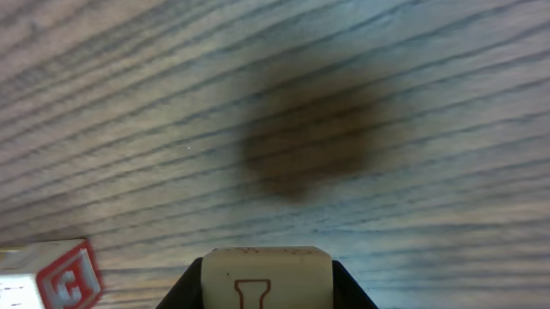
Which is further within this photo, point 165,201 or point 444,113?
point 165,201

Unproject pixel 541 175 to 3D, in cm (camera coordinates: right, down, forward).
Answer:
(9.3, 0.7, 11.2)

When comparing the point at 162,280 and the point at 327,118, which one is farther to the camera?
the point at 162,280

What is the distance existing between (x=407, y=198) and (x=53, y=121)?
14.7 centimetres

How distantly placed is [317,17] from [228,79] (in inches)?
1.51

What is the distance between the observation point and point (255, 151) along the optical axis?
12.7 centimetres

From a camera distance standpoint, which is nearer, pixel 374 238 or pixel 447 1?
pixel 447 1

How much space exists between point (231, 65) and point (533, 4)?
0.327 ft

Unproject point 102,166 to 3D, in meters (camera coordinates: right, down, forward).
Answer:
(-0.073, 0.005, 0.139)

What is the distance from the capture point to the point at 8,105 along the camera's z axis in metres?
0.140

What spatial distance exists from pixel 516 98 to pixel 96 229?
0.568 ft

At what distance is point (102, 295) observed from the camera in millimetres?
155

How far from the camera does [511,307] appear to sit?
125 millimetres

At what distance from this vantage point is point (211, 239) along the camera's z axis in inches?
5.47

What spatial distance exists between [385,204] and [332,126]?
36 millimetres

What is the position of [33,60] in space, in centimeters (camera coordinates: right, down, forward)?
(-9.8, -3.8, 13.3)

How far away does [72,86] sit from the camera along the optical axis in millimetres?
133

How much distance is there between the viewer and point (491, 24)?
0.342 ft

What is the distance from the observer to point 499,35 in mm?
104

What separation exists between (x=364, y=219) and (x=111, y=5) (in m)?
0.125

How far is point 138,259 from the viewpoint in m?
0.148
